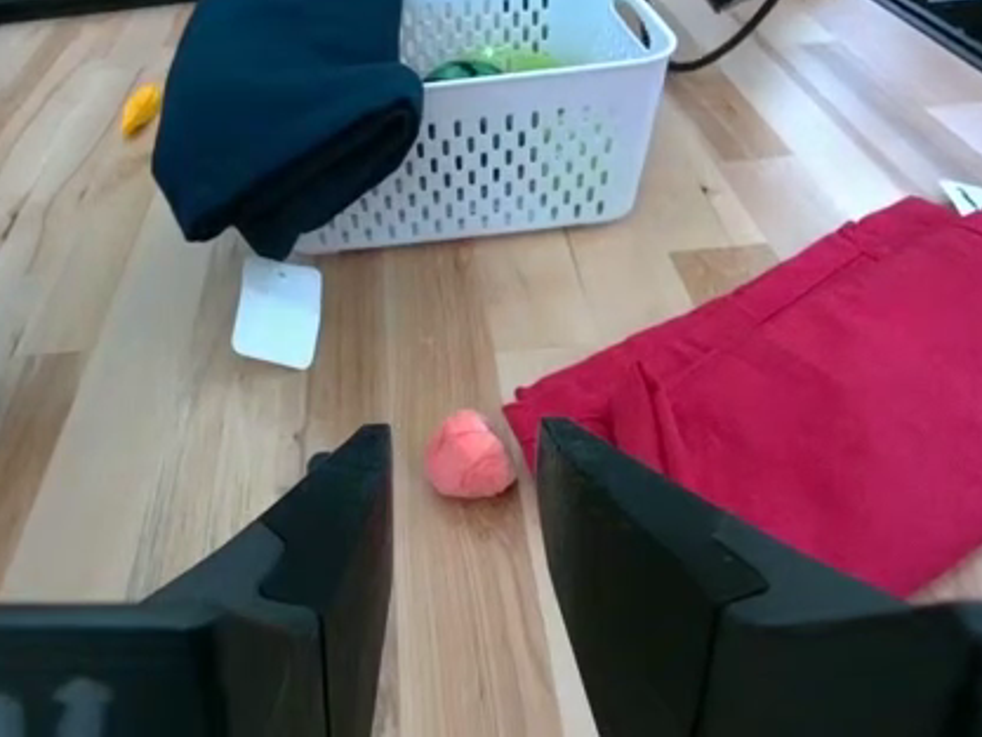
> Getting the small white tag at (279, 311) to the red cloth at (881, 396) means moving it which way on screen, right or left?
Right.
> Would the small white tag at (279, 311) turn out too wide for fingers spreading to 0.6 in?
Yes.
